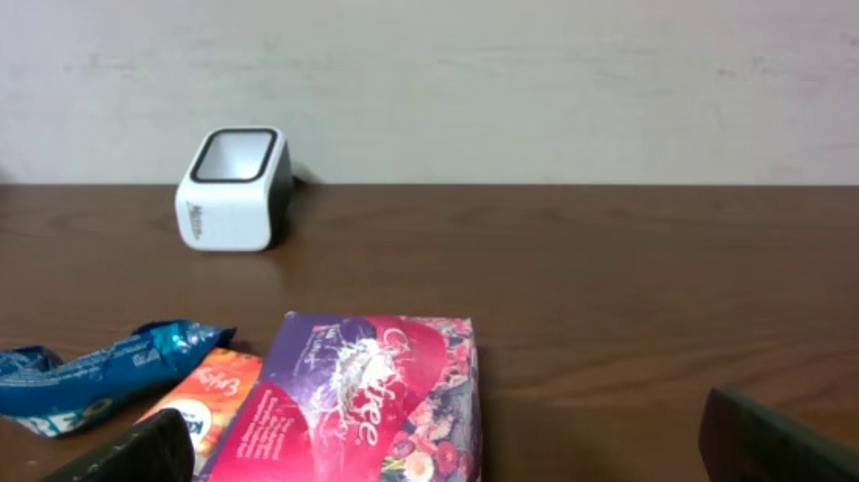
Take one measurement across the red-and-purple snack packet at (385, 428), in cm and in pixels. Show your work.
Physical size ≈ 11.5 cm
Endpoints: (230, 428), (478, 428)
Size in pixels = 478 - 230 = 248 px
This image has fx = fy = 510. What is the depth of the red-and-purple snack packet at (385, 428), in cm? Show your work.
Depth = focal length · physical size / size in pixels = 510 · 11.5 / 248 = 23.6 cm
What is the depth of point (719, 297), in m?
0.408
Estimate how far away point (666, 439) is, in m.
0.292
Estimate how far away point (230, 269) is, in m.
0.455
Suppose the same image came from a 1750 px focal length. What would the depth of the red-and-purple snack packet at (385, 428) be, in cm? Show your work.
Depth = focal length · physical size / size in pixels = 1750 · 11.5 / 248 = 81.1 cm
